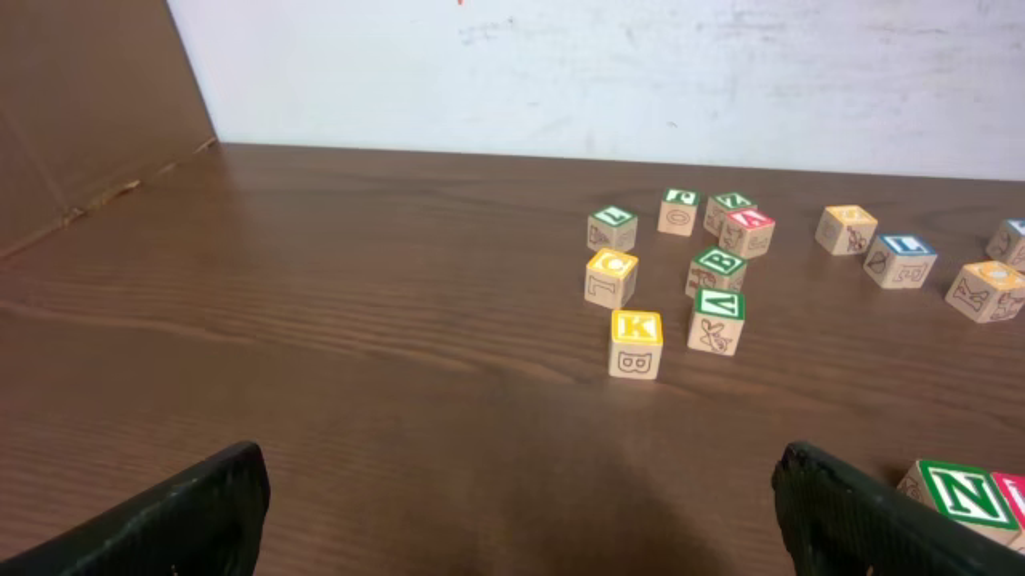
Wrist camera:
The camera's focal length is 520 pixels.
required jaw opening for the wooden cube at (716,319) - 3.1 cm
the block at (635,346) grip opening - 3.0 cm
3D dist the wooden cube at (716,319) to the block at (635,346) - 5.9 cm
